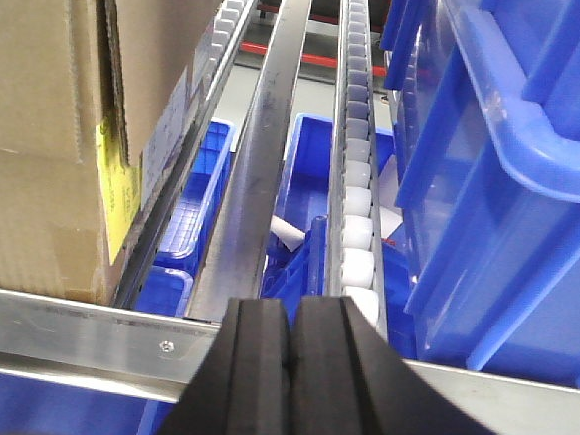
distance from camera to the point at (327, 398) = 81 mm.
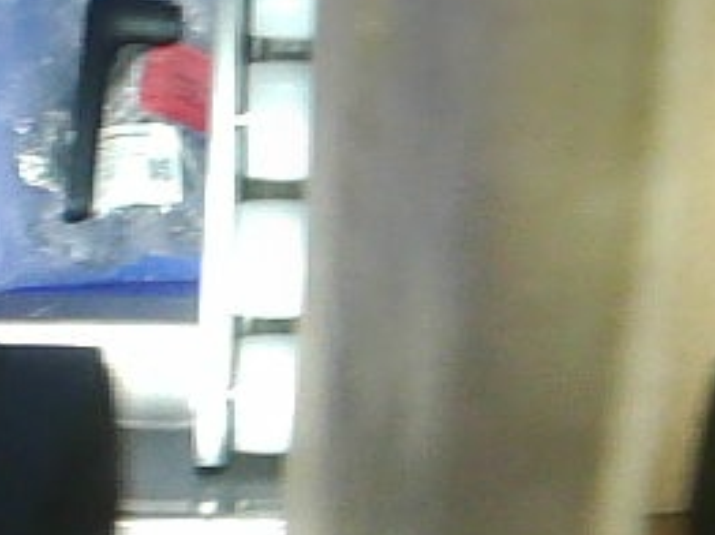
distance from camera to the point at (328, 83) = 160 mm.
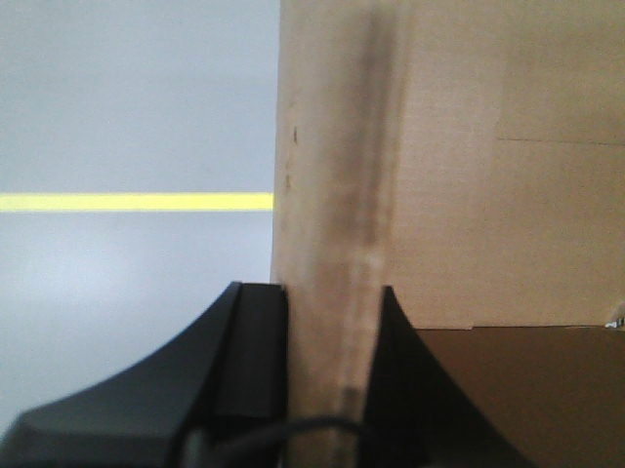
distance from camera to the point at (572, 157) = 331 mm.
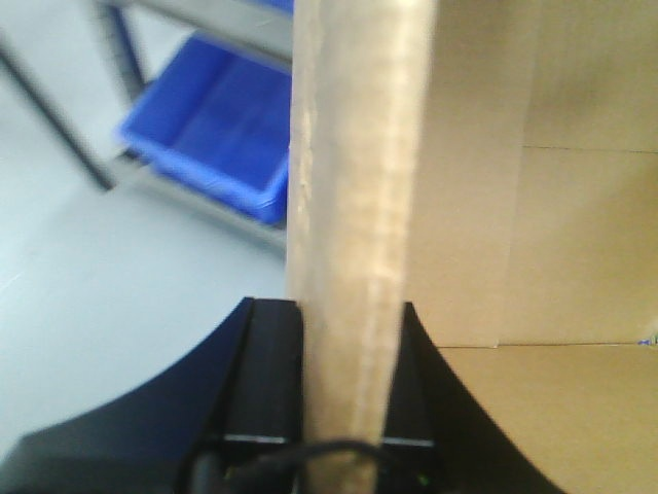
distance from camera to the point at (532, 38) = 291 mm.
